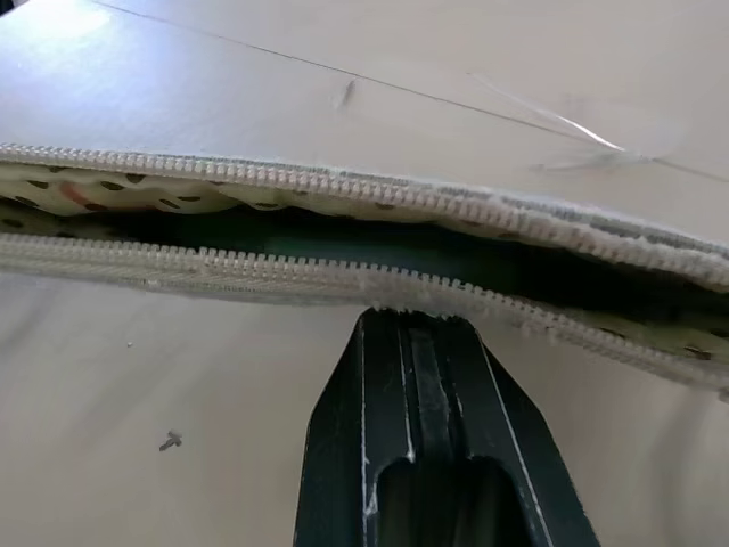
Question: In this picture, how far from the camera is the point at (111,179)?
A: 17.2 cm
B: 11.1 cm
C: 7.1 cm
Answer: C

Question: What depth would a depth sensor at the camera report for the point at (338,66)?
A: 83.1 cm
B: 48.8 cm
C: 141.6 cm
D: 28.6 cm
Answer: D

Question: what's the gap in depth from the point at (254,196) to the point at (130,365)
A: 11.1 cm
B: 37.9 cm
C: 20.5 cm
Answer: A

